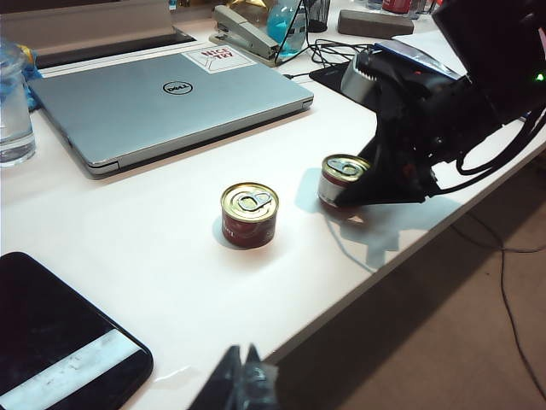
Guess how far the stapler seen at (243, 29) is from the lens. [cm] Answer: 69.7cm
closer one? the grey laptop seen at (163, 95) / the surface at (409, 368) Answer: the grey laptop seen at (163, 95)
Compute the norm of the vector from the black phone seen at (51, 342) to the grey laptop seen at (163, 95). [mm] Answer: 355mm
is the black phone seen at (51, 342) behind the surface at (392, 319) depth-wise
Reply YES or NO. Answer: NO
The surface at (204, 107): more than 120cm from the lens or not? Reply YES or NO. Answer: NO
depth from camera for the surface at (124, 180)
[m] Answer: 0.419m
